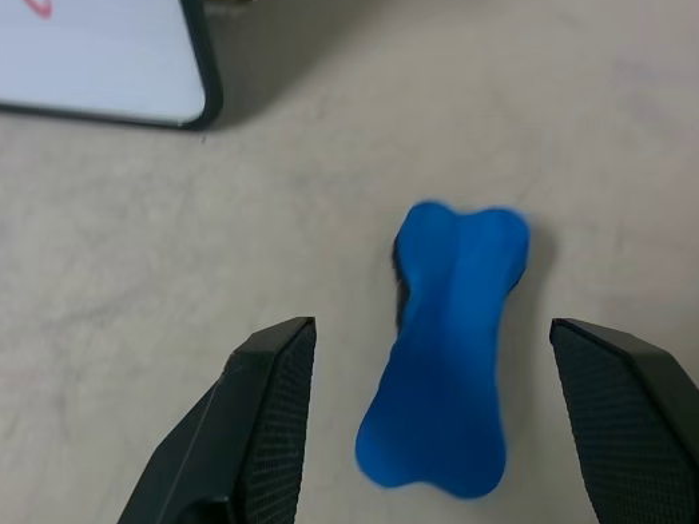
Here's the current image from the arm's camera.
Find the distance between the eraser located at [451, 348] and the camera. 12.7 centimetres.
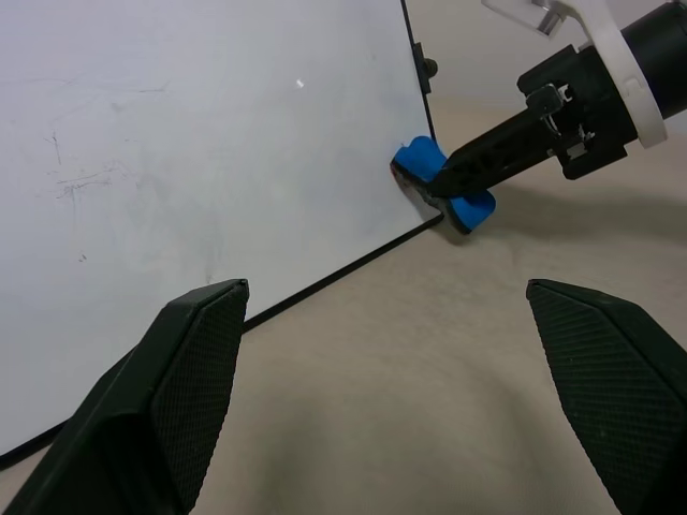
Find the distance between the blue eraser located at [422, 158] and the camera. 25.9 centimetres.
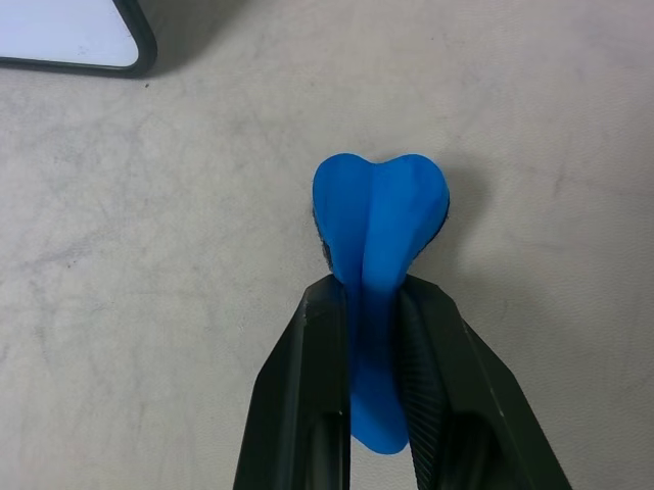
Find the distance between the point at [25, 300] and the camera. 12.6 centimetres.
